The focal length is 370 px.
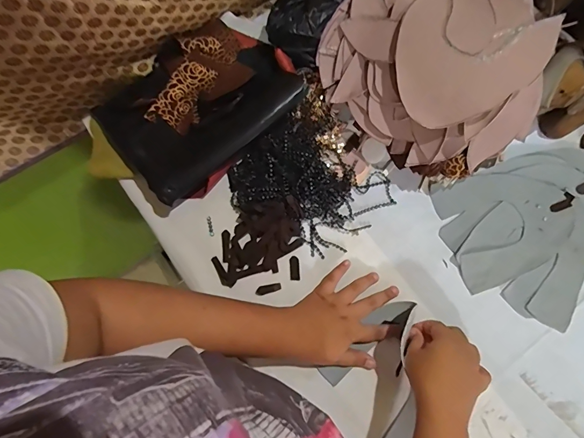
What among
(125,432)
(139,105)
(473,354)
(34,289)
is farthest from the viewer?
(139,105)

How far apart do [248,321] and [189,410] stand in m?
0.204

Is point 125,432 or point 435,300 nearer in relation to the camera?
point 125,432

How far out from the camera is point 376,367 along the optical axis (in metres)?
0.443

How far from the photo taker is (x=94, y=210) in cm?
87.9

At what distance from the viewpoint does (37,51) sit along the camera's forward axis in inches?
18.41

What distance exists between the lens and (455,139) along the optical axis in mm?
442

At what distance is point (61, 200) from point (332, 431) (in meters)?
0.751

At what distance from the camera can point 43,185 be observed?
75.8cm

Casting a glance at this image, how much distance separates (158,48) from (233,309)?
0.440 m

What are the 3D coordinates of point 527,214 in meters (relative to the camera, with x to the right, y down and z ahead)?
(0.316, -0.006, 0.487)

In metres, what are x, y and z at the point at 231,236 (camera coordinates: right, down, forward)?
(-0.080, 0.024, 0.497)

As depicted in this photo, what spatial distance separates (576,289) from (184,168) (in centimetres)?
52.5

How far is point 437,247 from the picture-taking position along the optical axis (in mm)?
491

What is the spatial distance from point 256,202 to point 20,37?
335mm

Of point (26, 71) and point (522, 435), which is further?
point (26, 71)

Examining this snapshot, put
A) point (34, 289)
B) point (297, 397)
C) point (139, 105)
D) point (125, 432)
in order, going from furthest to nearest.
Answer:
1. point (139, 105)
2. point (297, 397)
3. point (34, 289)
4. point (125, 432)

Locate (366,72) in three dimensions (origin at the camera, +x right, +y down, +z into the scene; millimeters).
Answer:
(99, -194, 485)

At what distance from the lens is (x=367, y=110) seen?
18.80 inches

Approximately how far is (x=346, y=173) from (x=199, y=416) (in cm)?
38.6

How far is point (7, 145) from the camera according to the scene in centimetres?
60.8

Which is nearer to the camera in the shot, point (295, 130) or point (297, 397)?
point (297, 397)

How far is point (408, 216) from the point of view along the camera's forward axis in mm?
505
